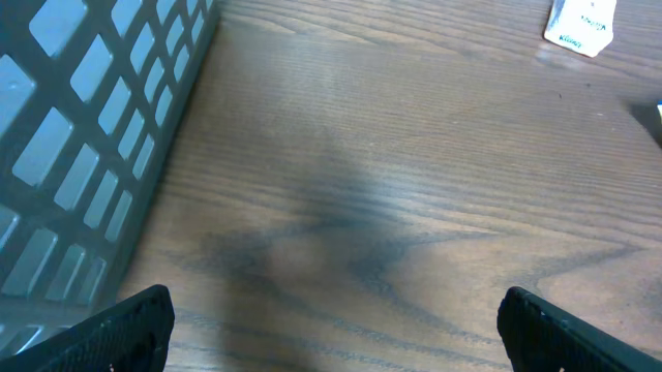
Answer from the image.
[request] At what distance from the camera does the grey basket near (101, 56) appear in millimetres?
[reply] 145 millimetres.
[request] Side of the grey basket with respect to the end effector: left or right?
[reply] Left.
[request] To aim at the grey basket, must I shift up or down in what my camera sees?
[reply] Up.
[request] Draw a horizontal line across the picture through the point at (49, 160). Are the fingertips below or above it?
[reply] Below.
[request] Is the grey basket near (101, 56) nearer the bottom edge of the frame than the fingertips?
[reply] No.
